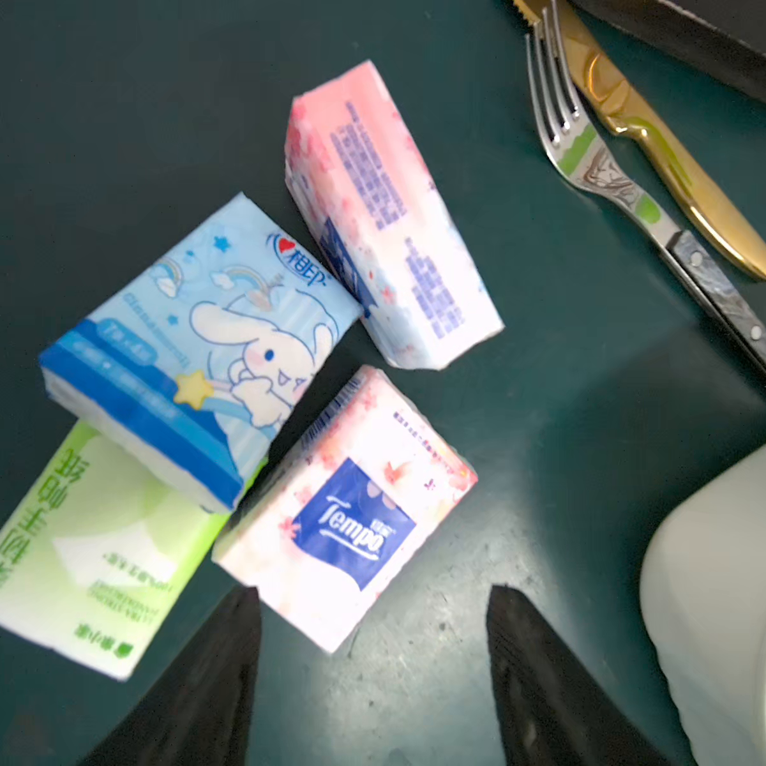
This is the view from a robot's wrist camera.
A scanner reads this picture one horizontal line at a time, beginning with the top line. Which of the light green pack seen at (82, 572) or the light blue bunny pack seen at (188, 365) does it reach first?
the light blue bunny pack
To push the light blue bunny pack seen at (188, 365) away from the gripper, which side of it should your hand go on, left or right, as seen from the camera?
right
